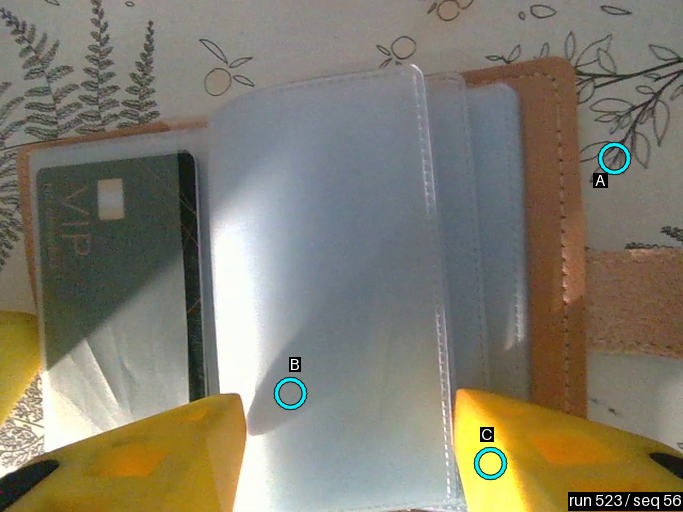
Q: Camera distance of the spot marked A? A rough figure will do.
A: 0.09 m
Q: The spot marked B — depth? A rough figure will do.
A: 0.10 m
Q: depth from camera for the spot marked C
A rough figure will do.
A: 0.07 m
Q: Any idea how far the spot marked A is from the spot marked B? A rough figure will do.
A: 0.09 m
